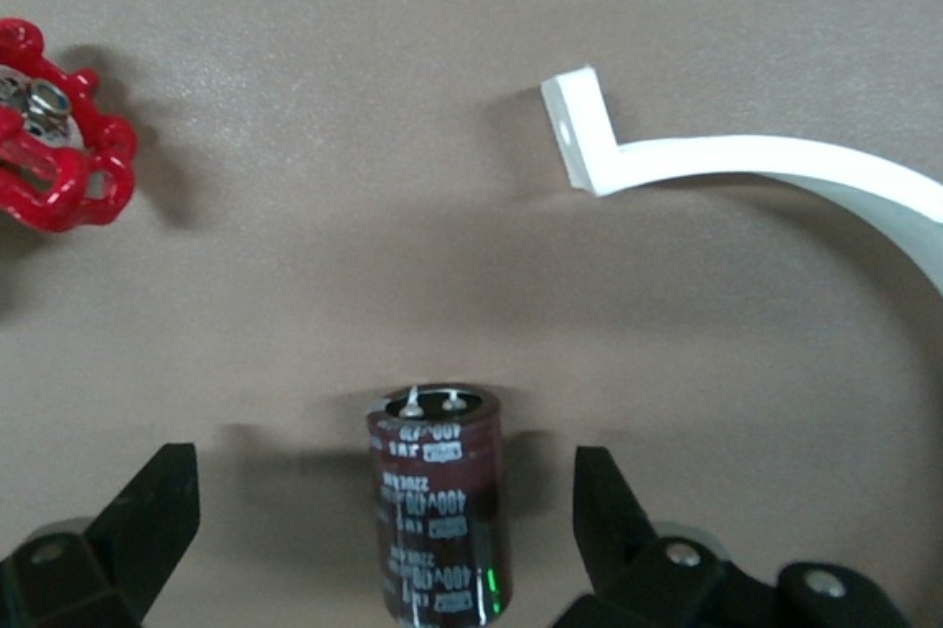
Query: To bring the white curved bracket near x=899, y=200 into line with the stationary gripper, toward which side of the picture should it be moved?
Result: Left.
Query: Relative position in the image: is the white curved bracket near x=899, y=200 right or left of the dark brown cylindrical electrolytic capacitor near x=437, y=431?
Result: Right.
Query: Ignoring left and right, is the white curved bracket near x=899, y=200 up or down from the dark brown cylindrical electrolytic capacitor near x=437, y=431 in the picture?
Result: Up.
